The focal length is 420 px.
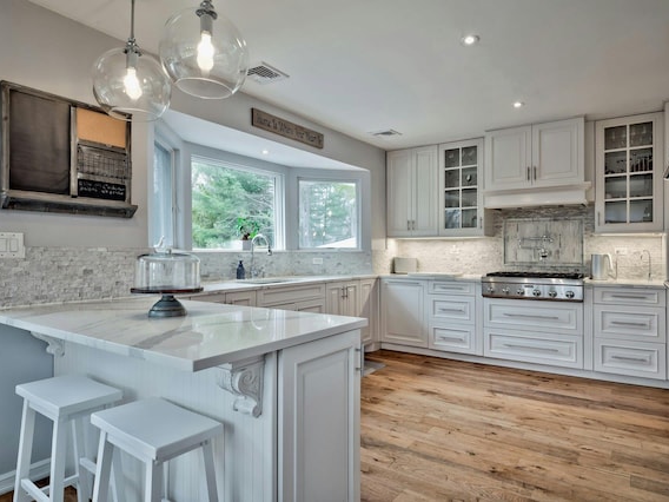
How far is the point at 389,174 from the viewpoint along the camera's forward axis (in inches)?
203

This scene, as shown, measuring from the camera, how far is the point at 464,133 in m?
4.42

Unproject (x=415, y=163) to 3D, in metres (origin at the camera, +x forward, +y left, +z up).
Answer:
(4.97, -0.96, 1.04)

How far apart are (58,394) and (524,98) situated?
11.8ft

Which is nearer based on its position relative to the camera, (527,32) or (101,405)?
(101,405)

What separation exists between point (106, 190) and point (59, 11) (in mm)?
924

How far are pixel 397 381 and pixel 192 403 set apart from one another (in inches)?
96.0

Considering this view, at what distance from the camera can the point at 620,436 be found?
2539mm

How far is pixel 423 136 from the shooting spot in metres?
4.52

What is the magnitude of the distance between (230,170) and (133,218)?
1740 mm

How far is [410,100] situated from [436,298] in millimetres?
2050

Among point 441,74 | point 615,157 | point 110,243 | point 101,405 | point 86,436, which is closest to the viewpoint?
point 101,405

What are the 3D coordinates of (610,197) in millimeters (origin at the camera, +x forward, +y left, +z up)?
(3824, -2559, 497)

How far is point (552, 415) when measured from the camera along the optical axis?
9.48 ft

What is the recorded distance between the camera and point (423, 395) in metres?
3.33

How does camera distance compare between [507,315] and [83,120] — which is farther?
[507,315]

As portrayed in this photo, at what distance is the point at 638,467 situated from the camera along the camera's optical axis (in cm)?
217

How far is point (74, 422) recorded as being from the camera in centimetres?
194

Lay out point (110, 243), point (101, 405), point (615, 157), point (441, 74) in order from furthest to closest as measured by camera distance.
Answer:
point (615, 157) → point (441, 74) → point (110, 243) → point (101, 405)

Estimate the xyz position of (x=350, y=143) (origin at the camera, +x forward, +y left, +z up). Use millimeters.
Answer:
(4563, -177, 1162)

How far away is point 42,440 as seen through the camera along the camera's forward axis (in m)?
2.22

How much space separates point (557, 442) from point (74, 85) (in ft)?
11.1

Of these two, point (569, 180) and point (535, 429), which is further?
point (569, 180)
